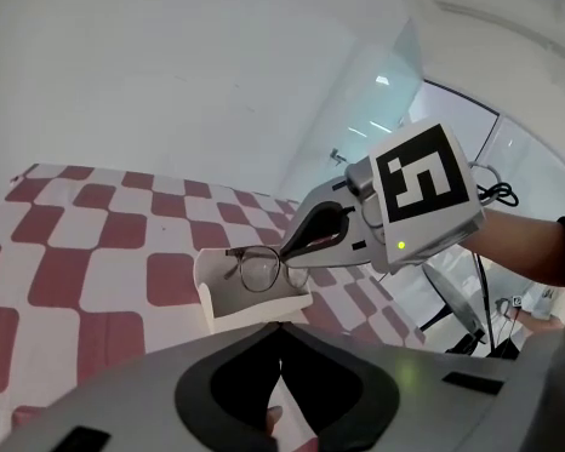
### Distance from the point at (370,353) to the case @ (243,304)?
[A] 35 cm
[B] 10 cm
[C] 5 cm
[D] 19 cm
D

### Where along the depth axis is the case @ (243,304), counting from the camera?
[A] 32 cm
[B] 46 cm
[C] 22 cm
C

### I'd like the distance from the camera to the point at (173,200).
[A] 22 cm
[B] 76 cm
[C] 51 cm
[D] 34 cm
D

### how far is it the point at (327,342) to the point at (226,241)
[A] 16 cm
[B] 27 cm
B

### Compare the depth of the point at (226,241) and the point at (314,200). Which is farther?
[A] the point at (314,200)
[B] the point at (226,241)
B

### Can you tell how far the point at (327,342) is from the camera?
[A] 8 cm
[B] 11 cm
A

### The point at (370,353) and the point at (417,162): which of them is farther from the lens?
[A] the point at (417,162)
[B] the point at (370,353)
A

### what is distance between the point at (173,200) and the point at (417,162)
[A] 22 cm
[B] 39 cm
B

